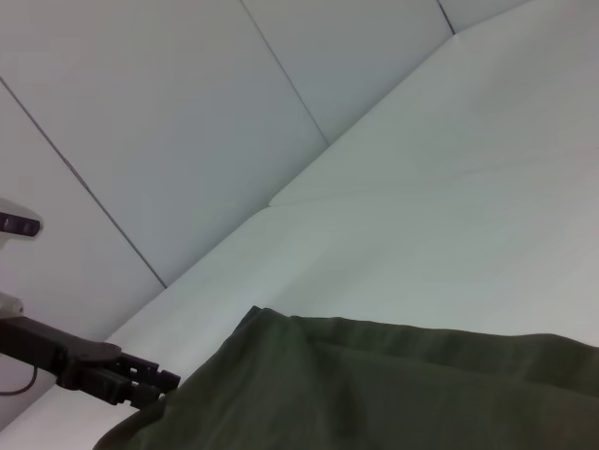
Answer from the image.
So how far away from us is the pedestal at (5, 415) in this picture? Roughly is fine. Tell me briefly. I can't spot any pedestal.
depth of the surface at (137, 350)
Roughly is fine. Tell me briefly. It's 71 cm away.
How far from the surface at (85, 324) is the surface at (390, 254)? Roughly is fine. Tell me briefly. They're about 51 cm apart.
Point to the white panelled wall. (162, 106)
